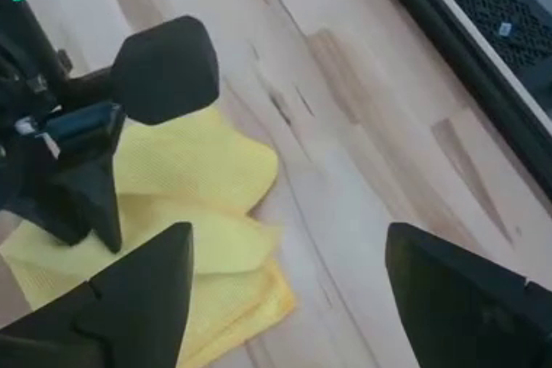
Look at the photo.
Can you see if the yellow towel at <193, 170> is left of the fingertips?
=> Yes.
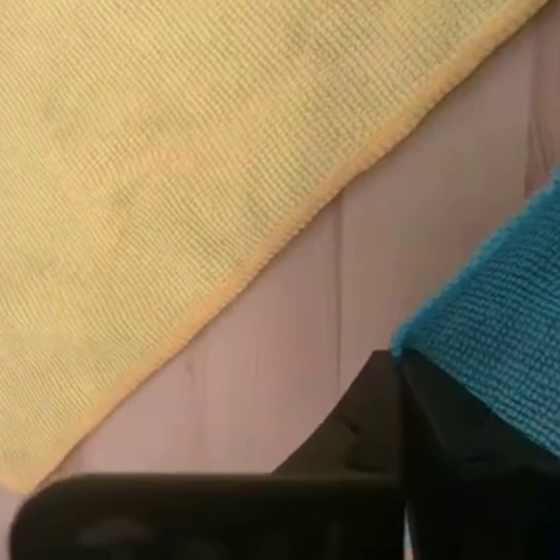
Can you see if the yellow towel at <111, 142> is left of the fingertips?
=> Yes.
